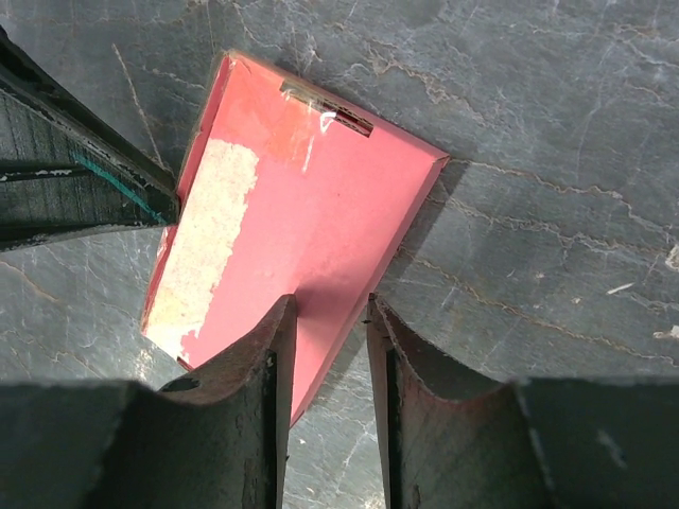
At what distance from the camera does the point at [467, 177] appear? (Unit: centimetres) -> 15
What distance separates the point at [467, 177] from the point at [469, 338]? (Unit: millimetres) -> 60
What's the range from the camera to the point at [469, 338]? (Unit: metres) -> 0.16
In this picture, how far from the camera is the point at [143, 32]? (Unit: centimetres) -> 18
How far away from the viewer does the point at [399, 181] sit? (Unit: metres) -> 0.13
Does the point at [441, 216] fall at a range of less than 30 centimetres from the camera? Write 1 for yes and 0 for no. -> 1
